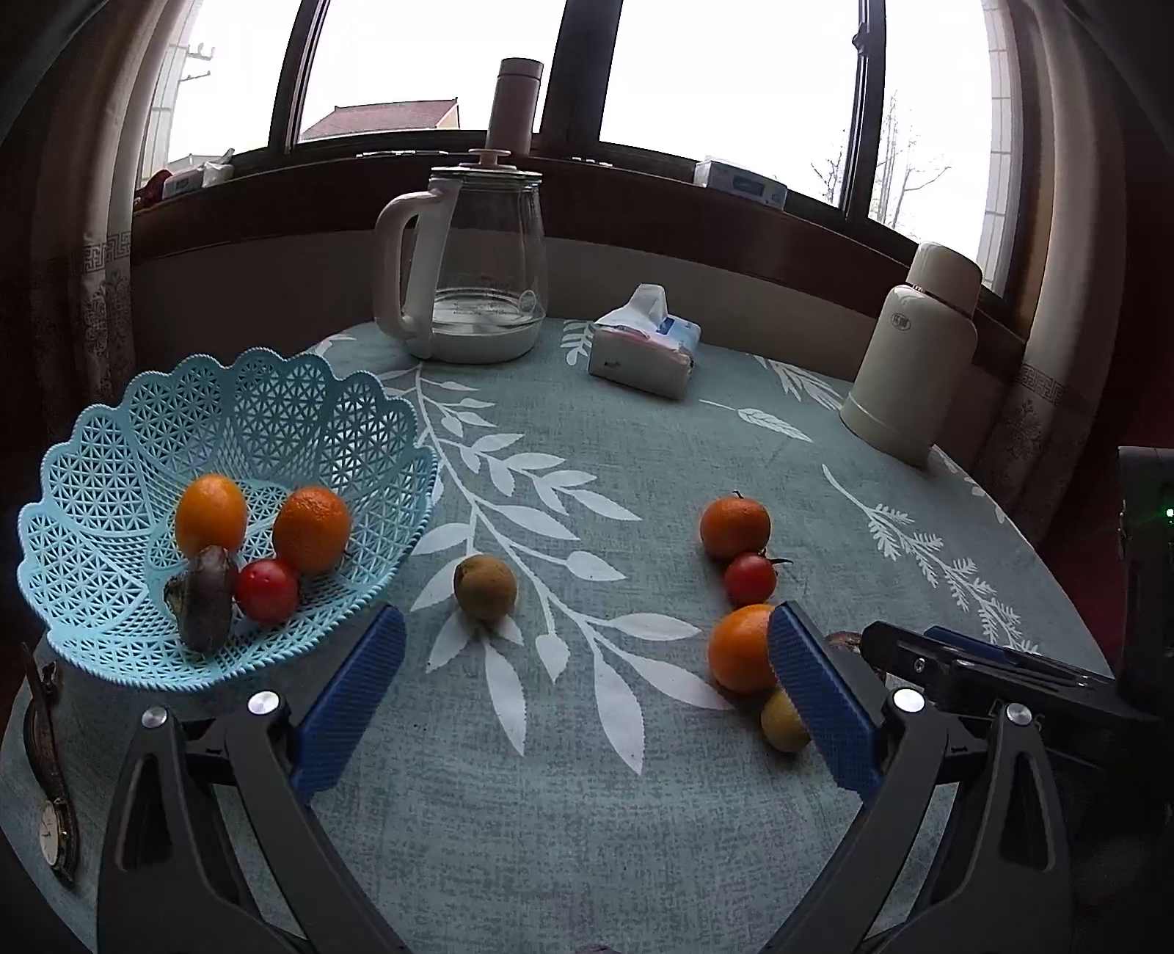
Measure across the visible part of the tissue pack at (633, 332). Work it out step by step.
Real size: about 9.7 cm
Edges: (596, 322), (695, 351)
Apparent size = sqrt((695 - 596)^2 + (351 - 322)^2) = 103 px
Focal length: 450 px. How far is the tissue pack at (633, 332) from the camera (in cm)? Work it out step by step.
Distance from the camera = focal length * real size / apparent size = 450 * 9.7 / 103 = 42.4 cm
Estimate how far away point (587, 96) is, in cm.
54.7
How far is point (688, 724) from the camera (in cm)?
15.7
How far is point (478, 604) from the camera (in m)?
0.176
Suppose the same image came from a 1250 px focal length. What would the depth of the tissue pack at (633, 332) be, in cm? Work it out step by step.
Distance from the camera = focal length * real size / apparent size = 1250 * 9.7 / 103 = 117.7 cm
